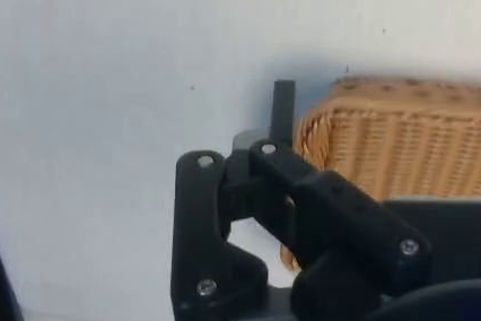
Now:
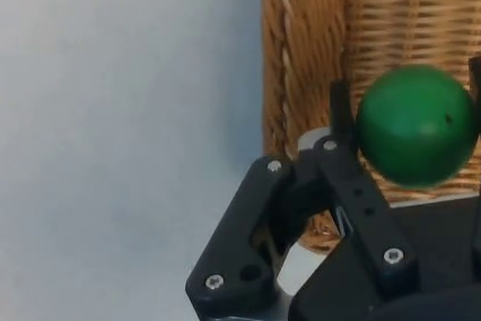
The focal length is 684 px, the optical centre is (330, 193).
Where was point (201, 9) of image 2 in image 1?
[240, 131]
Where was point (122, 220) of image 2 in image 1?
[162, 254]
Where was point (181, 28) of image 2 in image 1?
[225, 141]
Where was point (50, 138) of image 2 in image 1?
[125, 201]
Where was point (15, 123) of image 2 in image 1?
[103, 192]
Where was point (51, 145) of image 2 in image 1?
[124, 205]
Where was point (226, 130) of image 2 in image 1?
hidden
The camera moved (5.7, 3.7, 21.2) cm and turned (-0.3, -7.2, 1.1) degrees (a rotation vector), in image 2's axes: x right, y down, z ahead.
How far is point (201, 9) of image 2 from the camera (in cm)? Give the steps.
In image 1: (240, 131)
Lens distortion: small
Corrected for the turn = (240, 131) rotated by (0.3, 7.2, -1.1) degrees = (325, 129)
Parallax in x = 325 - 201 = 124 px
Pixels from centre = 325 - 330 = -5 px
Depth = (focal length * move right - pixels from centre * move ahead) / parallax = (684 * 5.7 - (-5) * 21.2) / 124 = (3898.8 - (-106)) / 124 = 4004.8 / 124 = 32.3 cm
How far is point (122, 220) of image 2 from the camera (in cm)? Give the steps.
In image 1: (162, 254)
Lens distortion: small
Corrected for the turn = (162, 254) rotated by (0.3, 7.2, -1.1) degrees = (252, 251)
Parallax in x = 252 - 122 = 130 px
Pixels from centre = 252 - 330 = -78 px
Depth = (focal length * move right - pixels from centre * move ahead) / parallax = (684 * 5.7 - (-78) * 21.2) / 130 = (3898.8 - (-1653.6)) / 130 = 5552.4 / 130 = 42.7 cm
